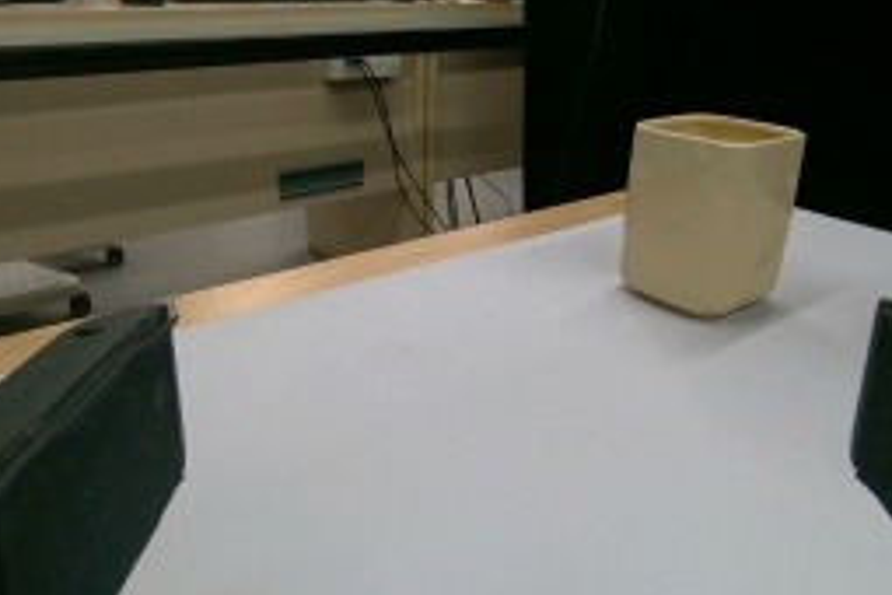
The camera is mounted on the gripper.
(1) Bucketing x into two bins where bin 0 is the right half, which does the cup fall in, column 0 or column 1?
Solution: column 0
(2) To centre the cup in the shot, which way should the camera pan, left or right?
Solution: right
